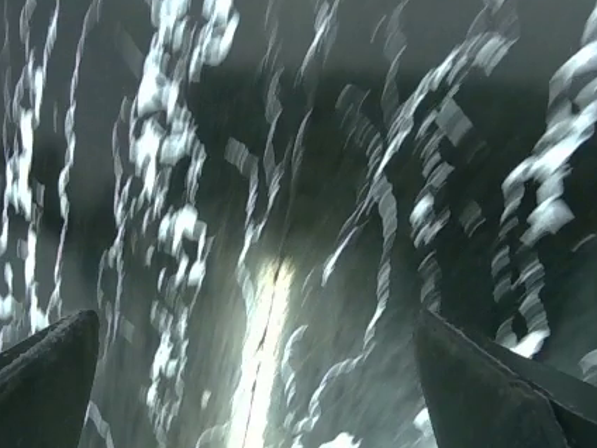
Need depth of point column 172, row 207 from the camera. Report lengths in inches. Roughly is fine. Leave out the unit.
13

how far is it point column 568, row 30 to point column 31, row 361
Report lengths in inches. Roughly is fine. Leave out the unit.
10

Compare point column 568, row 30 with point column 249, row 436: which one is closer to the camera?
point column 568, row 30

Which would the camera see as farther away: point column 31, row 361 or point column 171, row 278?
point column 171, row 278

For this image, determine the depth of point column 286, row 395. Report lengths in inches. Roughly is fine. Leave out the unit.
12

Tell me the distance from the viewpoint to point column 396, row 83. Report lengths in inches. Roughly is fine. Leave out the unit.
11

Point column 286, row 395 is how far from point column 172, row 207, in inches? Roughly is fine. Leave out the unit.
5

